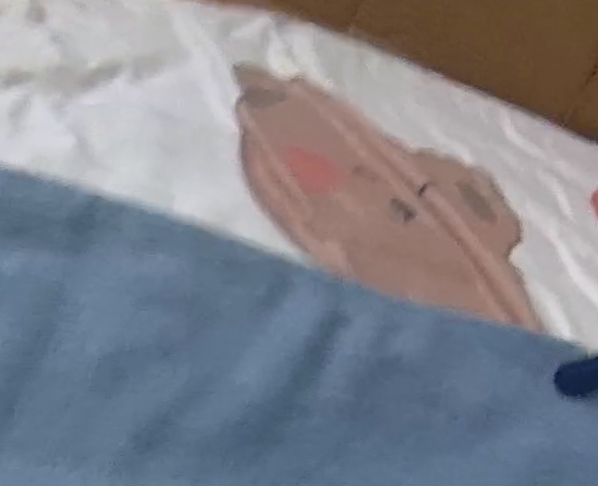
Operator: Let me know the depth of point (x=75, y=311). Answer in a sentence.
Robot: I'd say 9.4 in.
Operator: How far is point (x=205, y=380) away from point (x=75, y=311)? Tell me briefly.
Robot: Straight line: 2.1 in.
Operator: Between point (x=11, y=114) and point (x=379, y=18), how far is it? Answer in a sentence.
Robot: My estimate is 15.0 in.
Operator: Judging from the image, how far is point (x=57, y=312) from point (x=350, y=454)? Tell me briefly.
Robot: Roughly 4.8 in.
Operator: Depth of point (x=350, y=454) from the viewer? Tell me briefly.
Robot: 9.7 in, roughly.
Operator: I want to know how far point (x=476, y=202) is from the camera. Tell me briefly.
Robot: 17.5 in or so.
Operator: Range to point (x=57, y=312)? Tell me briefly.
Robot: Depth: 9.3 in.
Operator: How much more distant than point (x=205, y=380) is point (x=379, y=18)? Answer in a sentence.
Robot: Point (x=379, y=18) sits 14.5 in further back.
